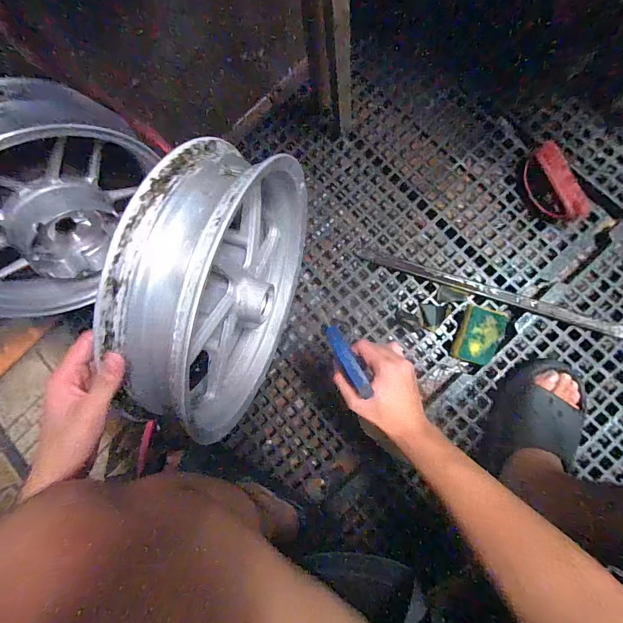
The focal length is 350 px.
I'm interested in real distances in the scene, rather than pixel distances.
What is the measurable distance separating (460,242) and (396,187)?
164mm

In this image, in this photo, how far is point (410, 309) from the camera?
2.133 feet

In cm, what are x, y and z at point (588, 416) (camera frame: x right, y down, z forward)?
(47.4, 17.9, 60.3)

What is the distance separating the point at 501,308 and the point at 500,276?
0.192 ft

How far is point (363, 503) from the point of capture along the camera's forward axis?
642 millimetres

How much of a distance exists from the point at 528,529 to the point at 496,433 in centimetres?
32.0

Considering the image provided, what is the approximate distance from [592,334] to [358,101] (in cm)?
61.3

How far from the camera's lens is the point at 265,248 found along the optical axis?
57.6 cm

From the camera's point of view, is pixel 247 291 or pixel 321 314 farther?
pixel 321 314

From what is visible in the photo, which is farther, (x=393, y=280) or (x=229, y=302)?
(x=393, y=280)

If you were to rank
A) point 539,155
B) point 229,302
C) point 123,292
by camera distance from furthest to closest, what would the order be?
1. point 539,155
2. point 229,302
3. point 123,292

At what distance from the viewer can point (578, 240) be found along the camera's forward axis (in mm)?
637

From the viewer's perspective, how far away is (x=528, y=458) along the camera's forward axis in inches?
21.99

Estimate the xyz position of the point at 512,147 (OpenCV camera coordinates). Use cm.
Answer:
(38.1, -31.1, 66.0)

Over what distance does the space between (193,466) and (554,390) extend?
0.613 metres

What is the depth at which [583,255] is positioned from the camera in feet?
2.094

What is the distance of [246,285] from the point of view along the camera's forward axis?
0.452 m

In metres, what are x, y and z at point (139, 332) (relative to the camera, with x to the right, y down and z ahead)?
(-0.166, 0.020, 0.341)

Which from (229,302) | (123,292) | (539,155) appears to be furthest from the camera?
(539,155)

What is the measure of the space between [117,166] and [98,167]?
3.0 centimetres

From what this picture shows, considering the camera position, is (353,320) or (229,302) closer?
(229,302)

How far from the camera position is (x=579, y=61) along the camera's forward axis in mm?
610

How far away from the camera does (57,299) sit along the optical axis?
2.255ft
